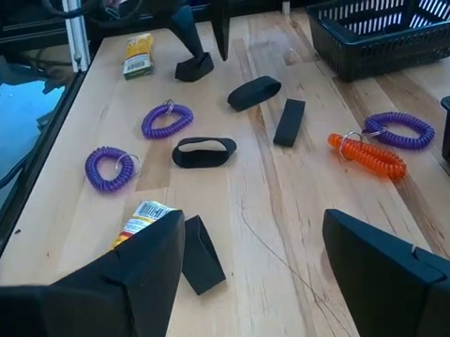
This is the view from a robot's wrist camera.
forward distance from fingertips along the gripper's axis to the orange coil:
14 cm
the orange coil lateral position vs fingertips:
right: 11 cm
